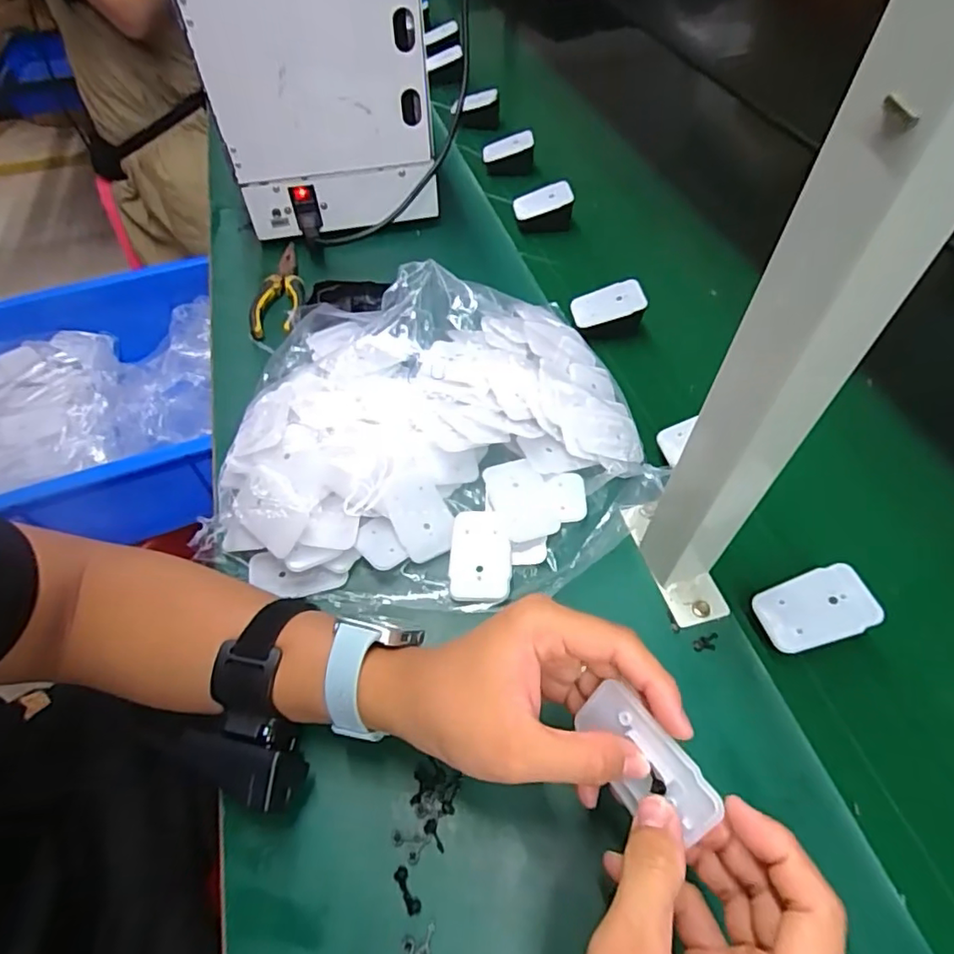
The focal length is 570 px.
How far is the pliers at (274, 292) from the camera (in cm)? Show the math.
Opposite edges: (295, 248), (251, 337)
Physical size across the view ≈ 10.5 cm
Size in pixels = √((295 - 251)² + (337 - 248)²) = 99 px
Depth = focal length · physical size / size in pixels = 570 · 10.5 / 99 = 60.5 cm
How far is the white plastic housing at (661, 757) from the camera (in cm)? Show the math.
Opposite edges: (587, 699), (704, 837)
Physical size across the view ≈ 8.1 cm
Size in pixels = √((704 - 587)² + (837 - 699)²) = 181 px
Depth = focal length · physical size / size in pixels = 570 · 8.1 / 181 = 25.5 cm
